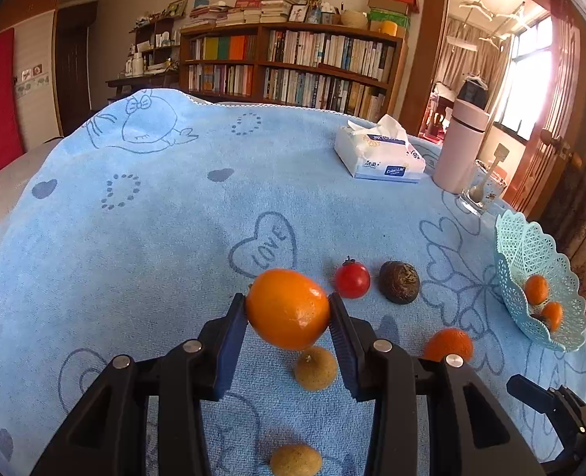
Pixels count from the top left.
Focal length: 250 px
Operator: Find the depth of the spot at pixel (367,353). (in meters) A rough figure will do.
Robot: I'd say 0.08 meters.
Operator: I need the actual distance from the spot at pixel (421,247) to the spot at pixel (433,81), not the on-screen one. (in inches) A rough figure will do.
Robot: Approximately 52 inches.
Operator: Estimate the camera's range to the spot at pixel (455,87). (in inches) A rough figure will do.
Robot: It's roughly 128 inches from the lens.
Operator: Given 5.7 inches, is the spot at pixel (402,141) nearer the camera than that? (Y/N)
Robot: N
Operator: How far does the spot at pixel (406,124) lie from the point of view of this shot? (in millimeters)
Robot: Somewhere near 1197 millimeters.
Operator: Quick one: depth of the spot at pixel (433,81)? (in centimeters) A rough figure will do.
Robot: That's 101 centimeters.
